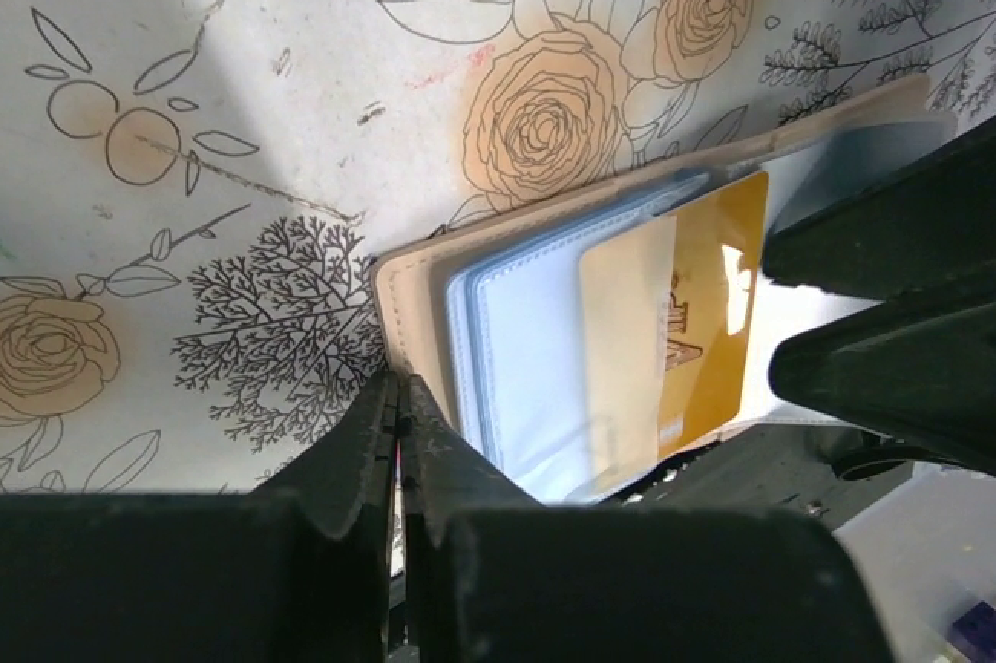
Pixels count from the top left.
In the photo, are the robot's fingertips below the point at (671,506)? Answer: no
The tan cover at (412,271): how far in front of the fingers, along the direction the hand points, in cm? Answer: 1.2
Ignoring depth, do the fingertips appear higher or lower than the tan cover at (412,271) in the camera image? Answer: lower
